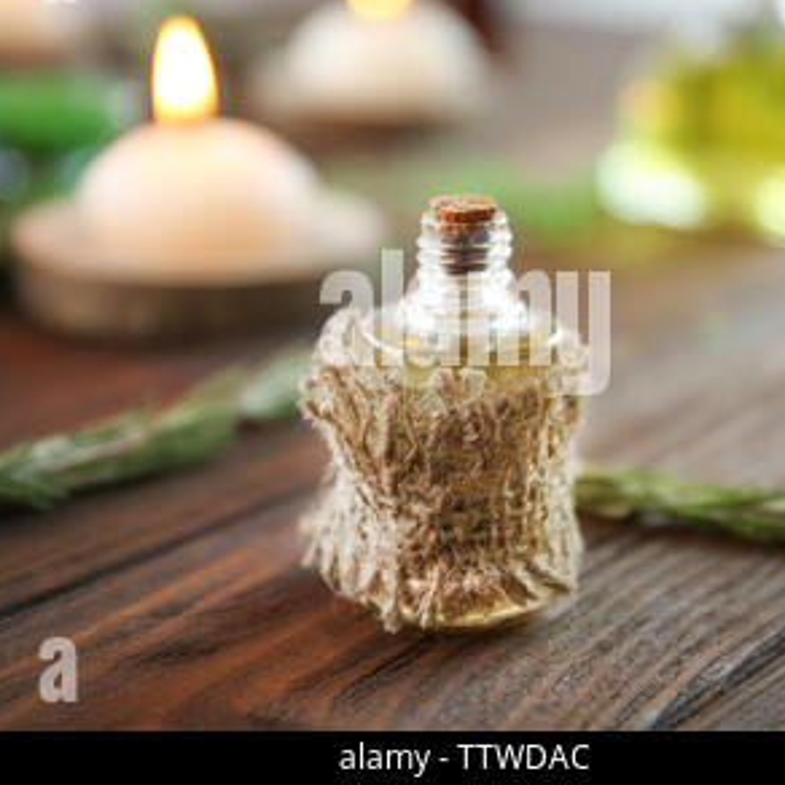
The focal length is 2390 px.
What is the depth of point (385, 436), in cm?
34.8
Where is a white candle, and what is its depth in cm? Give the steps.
Location: (194, 178)
Opposite edges: (162, 28), (224, 272)
Apparent span = √((224 − 162)² + (272 − 28)²) = 252 px
True span ≈ 5.1 cm
Depth = focal length × true span / apparent span = 2390 × 5.1 / 252 = 48.4 cm
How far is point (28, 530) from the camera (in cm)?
38.8
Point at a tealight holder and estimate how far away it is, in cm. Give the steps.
Location: (186, 221)
Opposite edges: (17, 267), (361, 200)
Apparent span = √((361 − 17)² + (267 − 200)²) = 350 px
True span ≈ 7.0 cm
Depth = focal length × true span / apparent span = 2390 × 7.0 / 350 = 47.8 cm
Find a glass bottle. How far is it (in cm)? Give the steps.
Location: (525, 428)
Opposite edges: (466, 197), (482, 627)
Apparent span = √((482 − 466)² + (627 − 197)²) = 430 px
True span ≈ 6.4 cm
Depth = focal length × true span / apparent span = 2390 × 6.4 / 430 = 35.6 cm
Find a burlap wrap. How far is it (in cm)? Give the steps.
Location: (442, 485)
Opposite edges: (307, 377), (571, 590)
Apparent span = √((571 − 307)² + (590 − 377)²) = 339 px
True span ≈ 5.0 cm
Depth = focal length × true span / apparent span = 2390 × 5.0 / 339 = 35.3 cm
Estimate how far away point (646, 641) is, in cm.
35.4
